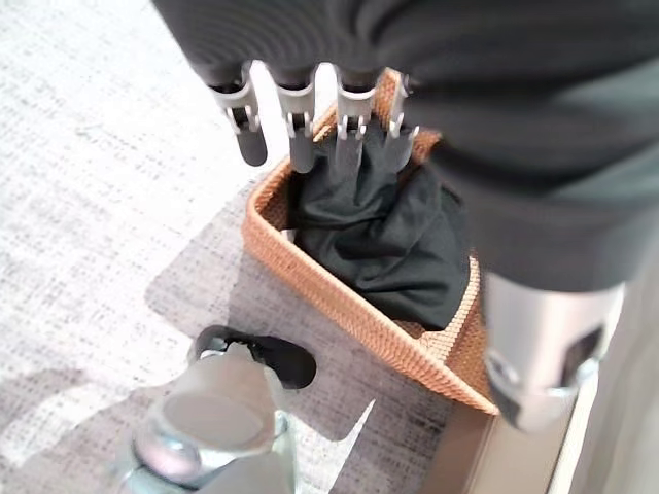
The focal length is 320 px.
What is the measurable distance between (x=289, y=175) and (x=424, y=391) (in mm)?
474

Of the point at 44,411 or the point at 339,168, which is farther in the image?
the point at 44,411

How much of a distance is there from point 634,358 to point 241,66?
0.542 meters

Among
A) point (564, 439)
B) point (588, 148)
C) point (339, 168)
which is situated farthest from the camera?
point (564, 439)

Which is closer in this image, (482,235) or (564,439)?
(482,235)

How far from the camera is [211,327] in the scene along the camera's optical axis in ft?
1.766

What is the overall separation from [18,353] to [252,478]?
46.1 cm

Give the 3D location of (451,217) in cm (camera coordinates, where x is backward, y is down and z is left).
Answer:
(-52.7, -7.9, -19.1)

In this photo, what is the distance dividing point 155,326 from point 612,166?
58.6 cm

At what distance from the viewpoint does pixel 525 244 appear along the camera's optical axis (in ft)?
0.255

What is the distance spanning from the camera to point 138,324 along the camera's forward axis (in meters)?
0.516

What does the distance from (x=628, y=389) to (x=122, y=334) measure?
0.701 metres

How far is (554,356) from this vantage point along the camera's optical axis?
0.323 feet

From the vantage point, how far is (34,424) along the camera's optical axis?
1.511 feet

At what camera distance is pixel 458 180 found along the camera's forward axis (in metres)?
0.078

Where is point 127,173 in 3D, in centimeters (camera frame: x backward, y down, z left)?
(-56.0, -15.9, 36.0)

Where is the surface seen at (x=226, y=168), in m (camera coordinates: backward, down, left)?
(-0.605, -0.183, 0.205)

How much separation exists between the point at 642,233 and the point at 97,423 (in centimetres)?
63.4

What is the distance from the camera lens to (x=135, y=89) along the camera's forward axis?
59.2cm

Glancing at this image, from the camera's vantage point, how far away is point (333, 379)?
57.8cm

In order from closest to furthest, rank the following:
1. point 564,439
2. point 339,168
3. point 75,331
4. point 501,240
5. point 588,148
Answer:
point 588,148
point 501,240
point 339,168
point 564,439
point 75,331

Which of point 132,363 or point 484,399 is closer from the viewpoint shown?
point 484,399

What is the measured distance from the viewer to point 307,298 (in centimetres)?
56.4
